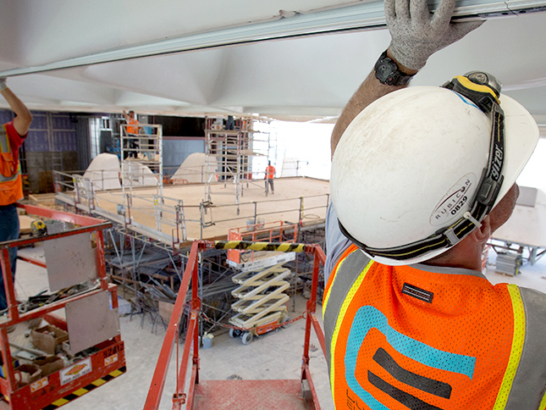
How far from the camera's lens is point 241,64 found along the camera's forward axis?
359cm

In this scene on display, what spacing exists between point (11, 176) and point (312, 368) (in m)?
5.53

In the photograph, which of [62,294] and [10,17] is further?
[62,294]

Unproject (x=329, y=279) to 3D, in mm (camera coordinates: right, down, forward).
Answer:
(228, 288, 1382)

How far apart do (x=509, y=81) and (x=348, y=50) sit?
115cm

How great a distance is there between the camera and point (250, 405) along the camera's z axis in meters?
3.15

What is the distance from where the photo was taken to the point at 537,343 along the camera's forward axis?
2.82ft

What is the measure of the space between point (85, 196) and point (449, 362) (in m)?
10.8

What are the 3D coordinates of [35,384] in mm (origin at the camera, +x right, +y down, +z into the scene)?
(-2052, 1573, 3397)

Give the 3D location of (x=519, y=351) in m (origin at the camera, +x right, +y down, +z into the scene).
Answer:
(0.63, 0.37, 0.87)

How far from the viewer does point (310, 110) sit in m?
5.87

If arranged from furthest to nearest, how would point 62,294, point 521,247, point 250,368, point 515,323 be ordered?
point 521,247, point 250,368, point 62,294, point 515,323

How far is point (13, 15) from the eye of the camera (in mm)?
2310

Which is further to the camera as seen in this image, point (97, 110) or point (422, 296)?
point (97, 110)

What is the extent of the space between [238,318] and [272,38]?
666 centimetres

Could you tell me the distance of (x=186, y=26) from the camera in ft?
6.52

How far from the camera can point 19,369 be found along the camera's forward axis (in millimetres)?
3611

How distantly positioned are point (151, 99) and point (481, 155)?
20.1 ft

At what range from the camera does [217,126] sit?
15.8 metres

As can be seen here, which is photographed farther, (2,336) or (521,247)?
(521,247)

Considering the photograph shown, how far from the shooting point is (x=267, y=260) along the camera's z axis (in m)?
7.55

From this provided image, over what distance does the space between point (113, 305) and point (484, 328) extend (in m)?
3.80

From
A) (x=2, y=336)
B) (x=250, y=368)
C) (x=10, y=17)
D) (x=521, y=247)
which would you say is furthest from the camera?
(x=521, y=247)
